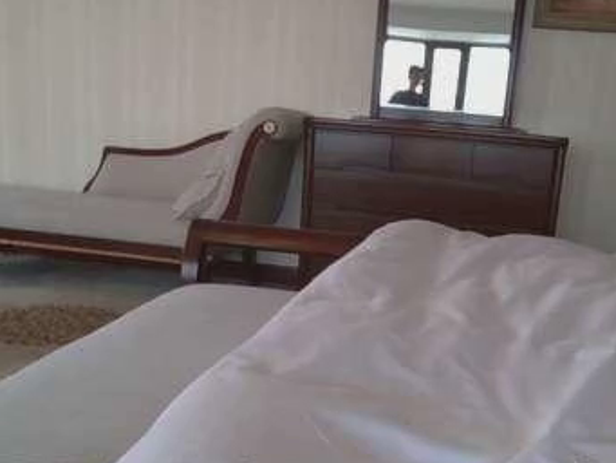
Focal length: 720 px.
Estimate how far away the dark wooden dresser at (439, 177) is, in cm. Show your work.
Real size ≈ 113.3 cm
Edge pixels: (306, 177), (562, 177)
Apparent size = 562 - 306 = 256 px
Depth = focal length × real size / apparent size = 720 × 113.3 / 256 = 318.7 cm
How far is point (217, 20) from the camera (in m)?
3.566
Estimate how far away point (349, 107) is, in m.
3.587
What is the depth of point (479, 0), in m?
3.363
